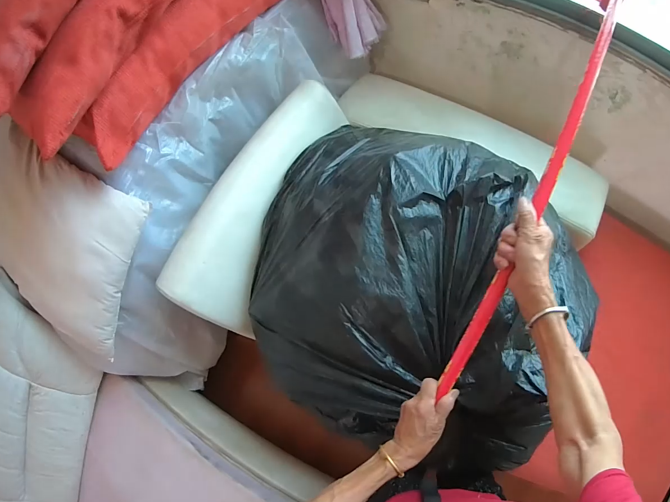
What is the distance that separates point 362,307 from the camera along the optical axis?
2.086 ft

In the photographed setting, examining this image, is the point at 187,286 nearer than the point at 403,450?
No

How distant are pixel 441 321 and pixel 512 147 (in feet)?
1.685

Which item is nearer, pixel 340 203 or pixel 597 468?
pixel 597 468

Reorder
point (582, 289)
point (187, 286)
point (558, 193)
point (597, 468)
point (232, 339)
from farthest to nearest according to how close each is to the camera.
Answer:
1. point (232, 339)
2. point (558, 193)
3. point (187, 286)
4. point (582, 289)
5. point (597, 468)

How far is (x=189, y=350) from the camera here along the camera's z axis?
101.0 cm

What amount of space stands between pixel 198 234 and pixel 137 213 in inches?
6.29

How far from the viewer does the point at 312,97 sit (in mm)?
874

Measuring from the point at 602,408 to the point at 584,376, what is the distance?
0.044m

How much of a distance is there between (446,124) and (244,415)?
3.860 ft

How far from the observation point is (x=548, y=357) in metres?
0.327

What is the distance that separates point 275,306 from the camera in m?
0.757

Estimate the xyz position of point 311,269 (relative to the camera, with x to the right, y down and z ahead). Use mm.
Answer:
(-48, 37, 705)

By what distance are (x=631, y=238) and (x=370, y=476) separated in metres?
0.965

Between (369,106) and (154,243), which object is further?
(369,106)

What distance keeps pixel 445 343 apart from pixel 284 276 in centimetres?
37.0

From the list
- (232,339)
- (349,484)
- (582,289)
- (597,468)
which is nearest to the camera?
(597,468)

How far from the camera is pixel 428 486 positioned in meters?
0.429

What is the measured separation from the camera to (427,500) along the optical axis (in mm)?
365

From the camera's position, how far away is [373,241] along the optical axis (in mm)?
655

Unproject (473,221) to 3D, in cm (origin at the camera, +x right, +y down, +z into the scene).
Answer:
(26.0, -5.8, 62.3)

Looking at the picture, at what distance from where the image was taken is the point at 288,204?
2.595ft

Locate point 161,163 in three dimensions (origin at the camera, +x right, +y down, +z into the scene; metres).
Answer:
(-0.427, -0.208, 0.748)
